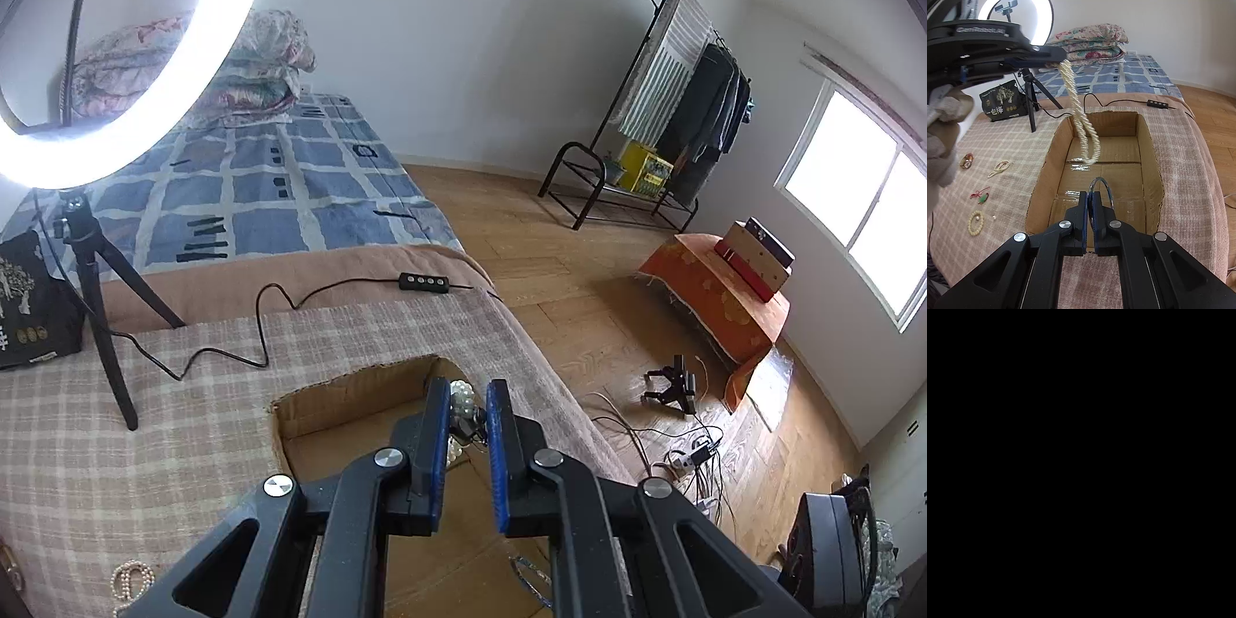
Calculate the distance from the surface at 976,104 to the cardboard box located at 1149,147. Answer in centimetres.
87.8 centimeters
Calculate the distance from the checked blanket located at 1009,147 to the surface at 1108,220. Answer in centimetres.
40.2 centimeters
Calculate the distance from the surface at 998,54 to the surface at 980,227. Answer in centimetres.
32.6 centimeters
Calculate the distance from the surface at 1180,236 to the surface at 1100,155. Answer in centimetres.
21.9 centimeters
The surface at 1108,220 is how far from the camera (centimetres)?
8.3 centimeters
